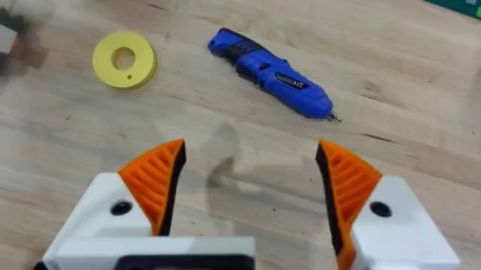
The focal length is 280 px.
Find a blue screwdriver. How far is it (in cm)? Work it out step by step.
Pixel: (261, 67)
Opposite edges: (214, 37), (336, 114)
Apparent size = sqrt((336 - 214)^2 + (114 - 37)^2) = 144 px
Real size: about 22.1 cm
Depth = focal length * real size / apparent size = 280 * 22.1 / 144 = 43.0 cm
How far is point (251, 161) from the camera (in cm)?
41.9
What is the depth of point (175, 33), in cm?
43.8
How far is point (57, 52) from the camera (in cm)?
42.4
